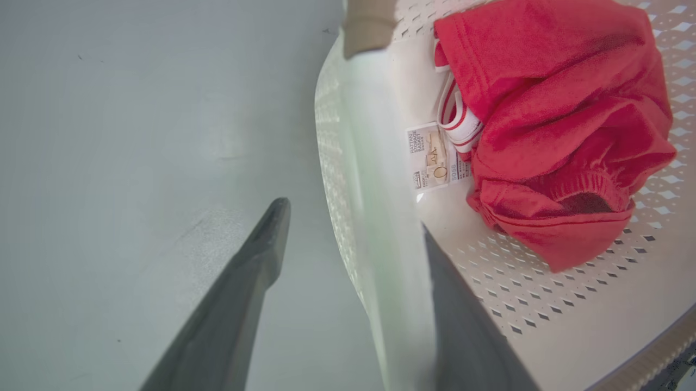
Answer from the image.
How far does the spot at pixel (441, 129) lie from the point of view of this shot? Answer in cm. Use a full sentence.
The spot at pixel (441, 129) is at a depth of 24cm.
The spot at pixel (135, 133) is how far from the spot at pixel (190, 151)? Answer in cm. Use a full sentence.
The vector from the spot at pixel (190, 151) to the spot at pixel (135, 133) has a length of 4cm.
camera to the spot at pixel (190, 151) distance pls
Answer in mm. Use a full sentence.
Along the camera's viewing axis, the spot at pixel (190, 151) is 209mm out.
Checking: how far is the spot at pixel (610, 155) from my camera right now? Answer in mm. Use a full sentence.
In this image, the depth of the spot at pixel (610, 155) is roughly 199mm.
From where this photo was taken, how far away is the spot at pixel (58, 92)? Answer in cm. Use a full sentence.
Looking through the camera, the spot at pixel (58, 92) is about 18cm away.
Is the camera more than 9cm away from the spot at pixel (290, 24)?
yes
